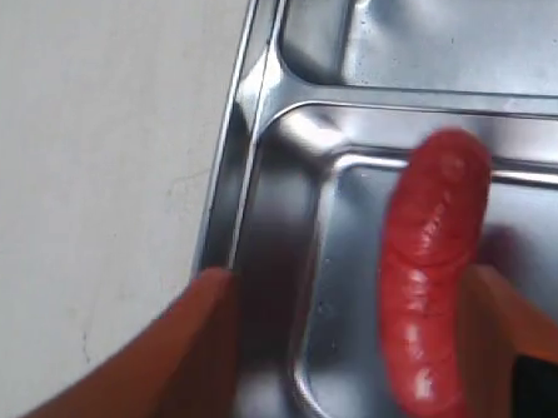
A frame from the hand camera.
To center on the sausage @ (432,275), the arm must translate right.
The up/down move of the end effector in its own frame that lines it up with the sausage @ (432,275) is 2 centimeters down.
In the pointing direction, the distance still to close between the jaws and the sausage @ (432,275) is 5 centimeters.
